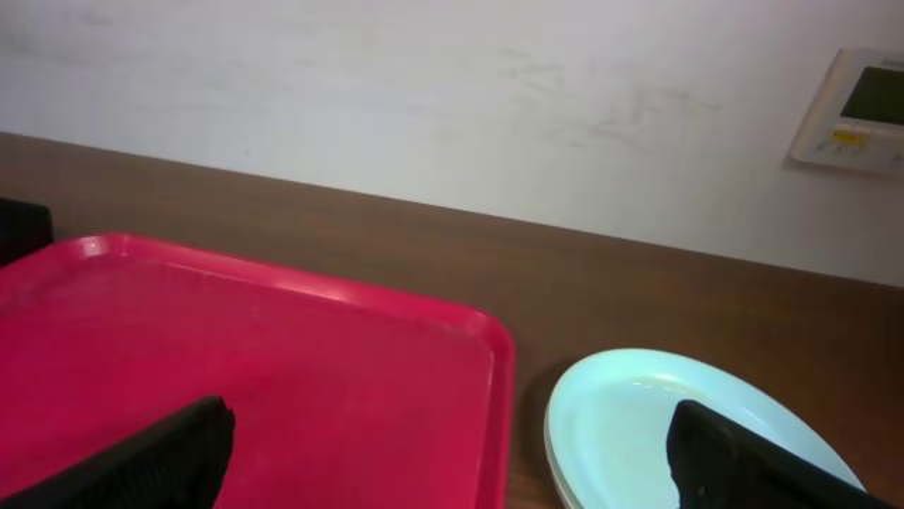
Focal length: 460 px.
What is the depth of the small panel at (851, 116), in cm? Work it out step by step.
Physical size ≈ 13.2 cm
Opposite edges: (846, 167), (858, 49)
Apparent size = √((858 - 846)² + (167 - 49)²) = 119 px
Distance from the camera = focal length · physical size / apparent size = 460 · 13.2 / 119 = 51.0 cm
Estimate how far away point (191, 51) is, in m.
0.580
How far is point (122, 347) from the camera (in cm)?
32.6
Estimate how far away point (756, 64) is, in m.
0.506
